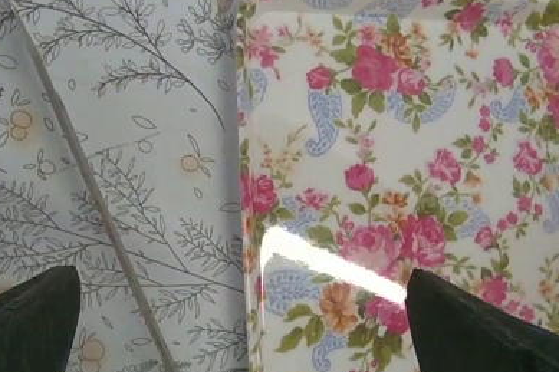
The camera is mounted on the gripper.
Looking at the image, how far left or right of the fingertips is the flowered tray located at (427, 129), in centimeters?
9.5 centimeters to the right

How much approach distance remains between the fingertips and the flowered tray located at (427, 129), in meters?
0.144 meters

